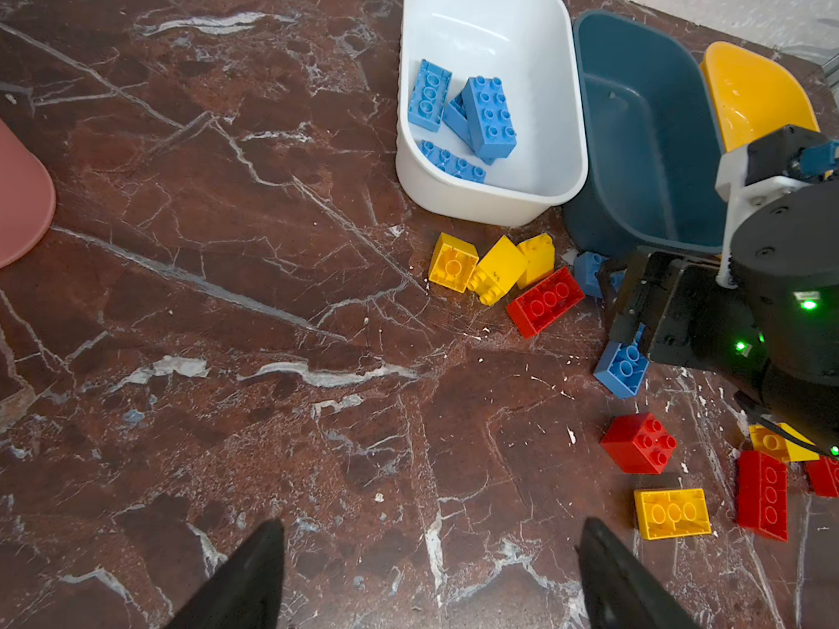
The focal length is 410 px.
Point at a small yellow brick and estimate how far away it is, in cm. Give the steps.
Position in the image: (537, 246)
Edge pixels: (535, 282), (537, 236)
Span in pixels = sqrt((537 - 535)**2 + (282 - 236)**2) = 46 px
True span ~ 3.7 cm
Distance = focal length * true span / span in pixels = 410 * 3.7 / 46 = 33.0 cm
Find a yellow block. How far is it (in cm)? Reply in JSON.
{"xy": [672, 511], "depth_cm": 33.3}
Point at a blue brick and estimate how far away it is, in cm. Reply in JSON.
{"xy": [484, 101], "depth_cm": 35.0}
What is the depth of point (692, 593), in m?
0.335
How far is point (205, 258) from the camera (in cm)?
29.4
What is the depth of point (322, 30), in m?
0.383
